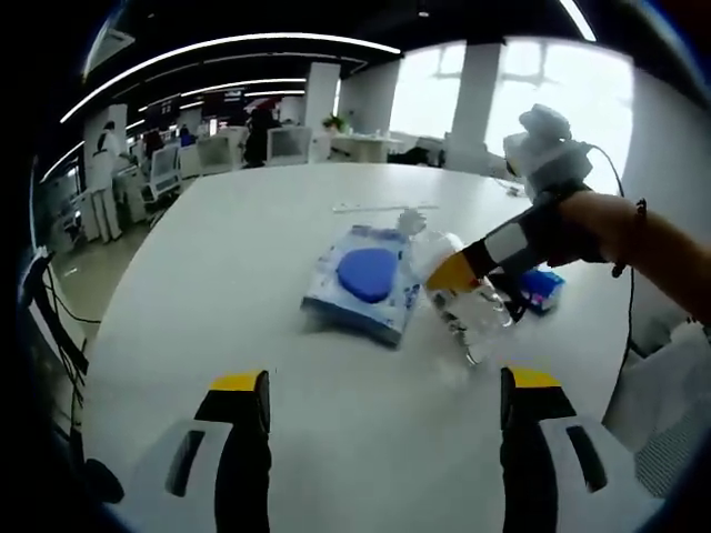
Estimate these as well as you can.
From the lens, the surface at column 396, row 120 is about 3.9 m away.
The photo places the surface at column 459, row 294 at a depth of 0.2 m.
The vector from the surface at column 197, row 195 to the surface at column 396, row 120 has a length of 4.4 m.
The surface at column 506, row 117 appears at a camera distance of 2.1 m.
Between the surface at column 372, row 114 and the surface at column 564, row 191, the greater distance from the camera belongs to the surface at column 372, row 114.
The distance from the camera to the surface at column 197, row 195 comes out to 0.5 m.
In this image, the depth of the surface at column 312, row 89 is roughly 4.2 m.
